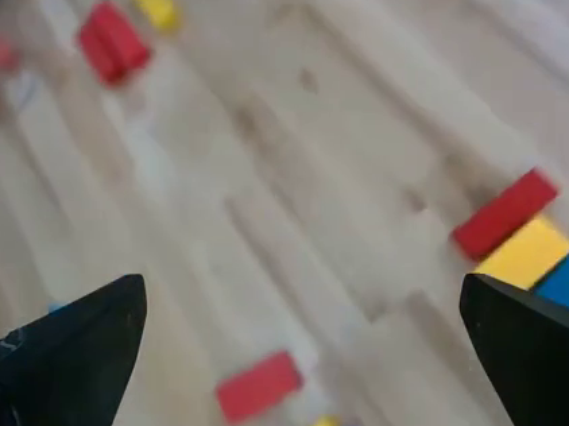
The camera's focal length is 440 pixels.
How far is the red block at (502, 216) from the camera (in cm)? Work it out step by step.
Physical size ≈ 7.5 cm
Endpoints: (462, 248), (548, 181)
Apparent size = √((548 − 462)² + (248 − 181)²) = 109 px
Distance from the camera = focal length × physical size / apparent size = 440 × 7.5 / 109 = 30.3 cm
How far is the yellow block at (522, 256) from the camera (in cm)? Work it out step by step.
Physical size ≈ 3.0 cm
Endpoints: (508, 240), (541, 277)
Apparent size = √((541 − 508)² + (277 − 240)²) = 50 px
Distance from the camera = focal length × physical size / apparent size = 440 × 3.0 / 50 = 26.4 cm
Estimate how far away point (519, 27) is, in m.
0.349
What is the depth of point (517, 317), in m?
0.087
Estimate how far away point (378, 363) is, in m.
0.316
